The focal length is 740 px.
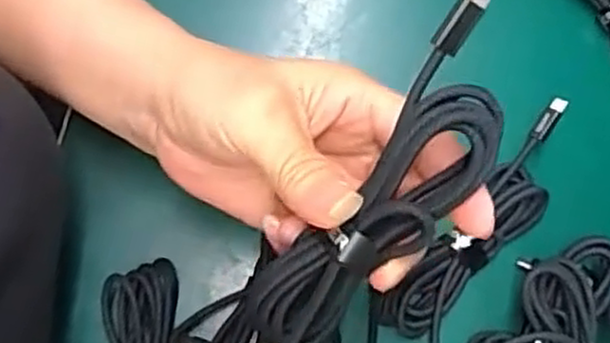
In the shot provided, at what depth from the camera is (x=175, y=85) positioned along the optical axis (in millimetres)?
282

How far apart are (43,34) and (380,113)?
0.156 m

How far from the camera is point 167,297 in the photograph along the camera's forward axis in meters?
0.383

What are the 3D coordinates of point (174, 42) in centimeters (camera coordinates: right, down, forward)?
(-5.4, -5.3, 30.5)

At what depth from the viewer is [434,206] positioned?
242mm

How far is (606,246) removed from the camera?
1.241 ft

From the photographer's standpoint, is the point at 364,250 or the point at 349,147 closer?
the point at 364,250

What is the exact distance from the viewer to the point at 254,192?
0.293m

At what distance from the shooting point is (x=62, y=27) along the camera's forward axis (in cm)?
32.2

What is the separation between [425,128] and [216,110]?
75 millimetres

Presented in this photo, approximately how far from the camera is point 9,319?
1.011 ft

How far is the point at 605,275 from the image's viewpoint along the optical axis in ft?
1.238

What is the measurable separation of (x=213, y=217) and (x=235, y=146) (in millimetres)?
199

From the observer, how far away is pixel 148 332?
0.375 metres

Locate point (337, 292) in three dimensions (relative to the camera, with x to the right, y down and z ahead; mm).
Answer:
(11, 42, 258)

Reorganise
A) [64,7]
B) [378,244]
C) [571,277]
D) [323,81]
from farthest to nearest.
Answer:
[571,277] > [64,7] > [323,81] > [378,244]

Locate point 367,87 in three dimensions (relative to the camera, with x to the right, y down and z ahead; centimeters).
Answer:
(2.3, -3.1, 27.2)

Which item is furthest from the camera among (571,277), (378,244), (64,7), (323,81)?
(571,277)

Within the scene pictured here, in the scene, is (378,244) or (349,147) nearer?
(378,244)

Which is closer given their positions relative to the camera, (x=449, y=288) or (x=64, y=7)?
(x=64, y=7)

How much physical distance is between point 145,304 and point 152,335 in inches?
0.62

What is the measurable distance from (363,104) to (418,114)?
0.037 meters

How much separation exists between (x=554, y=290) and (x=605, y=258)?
0.031 m
